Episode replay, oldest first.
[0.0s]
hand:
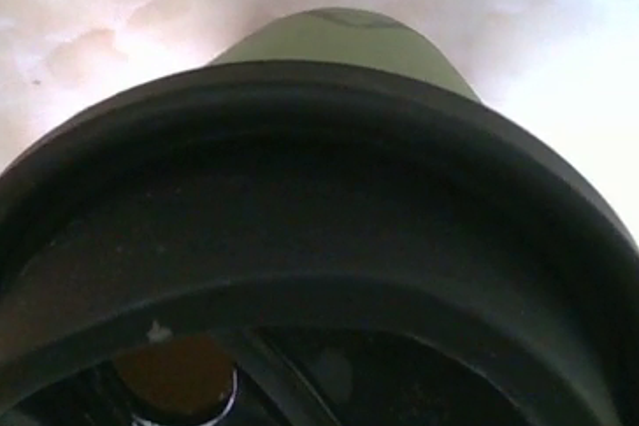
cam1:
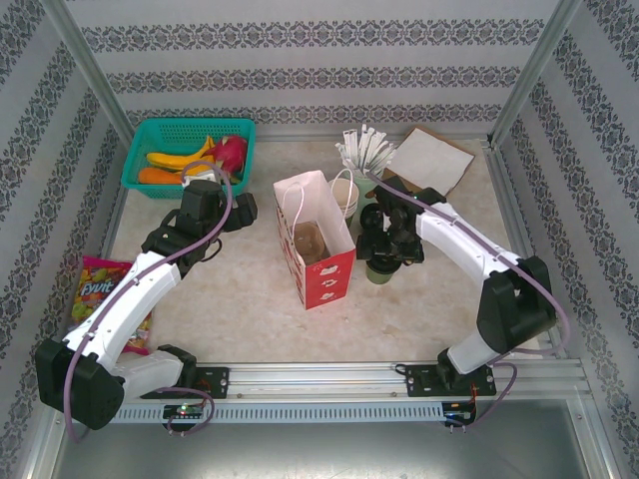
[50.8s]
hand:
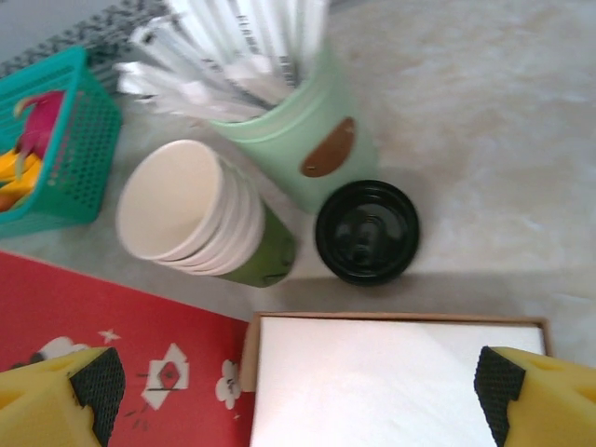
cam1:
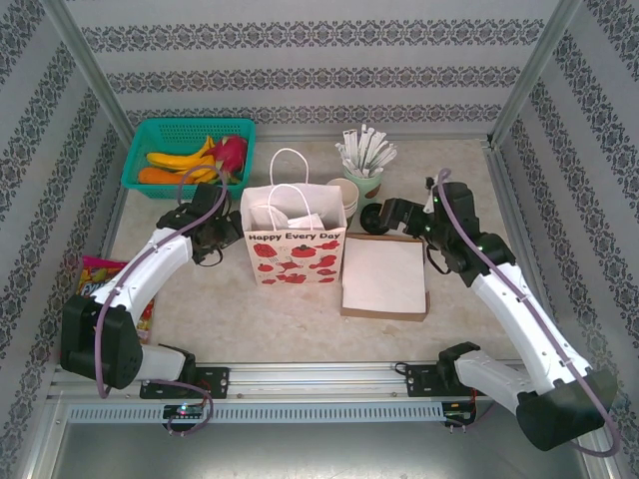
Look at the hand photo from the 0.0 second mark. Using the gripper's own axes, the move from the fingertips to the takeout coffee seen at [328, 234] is 0.3 centimeters to the right, 3.5 centimeters up and 1.4 centimeters back.
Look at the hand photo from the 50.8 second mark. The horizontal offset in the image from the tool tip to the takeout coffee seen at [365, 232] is 6.0 centimeters to the right.
